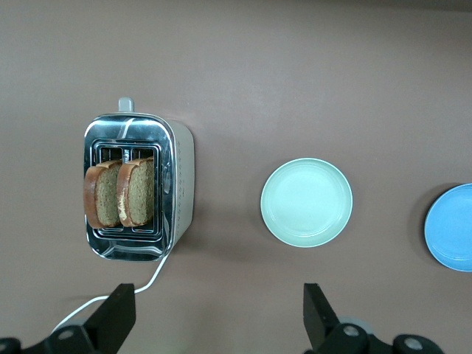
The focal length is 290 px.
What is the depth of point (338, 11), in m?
0.59
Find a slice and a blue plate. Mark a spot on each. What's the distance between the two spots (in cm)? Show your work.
Slice: at (100, 206), depth ≈ 43.7 cm
Blue plate: at (448, 225), depth ≈ 63.1 cm
Gap in the image plane ≈ 68.2 cm
Depth gap = 63.1 - 43.7 = 19.4 cm
Distance = sqrt(gap in the image plane^2 + depth gap^2) = sqrt(68.2^2 + 19.4^2) = 70.9 cm
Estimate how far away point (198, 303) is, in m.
0.69
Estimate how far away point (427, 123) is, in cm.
61.0
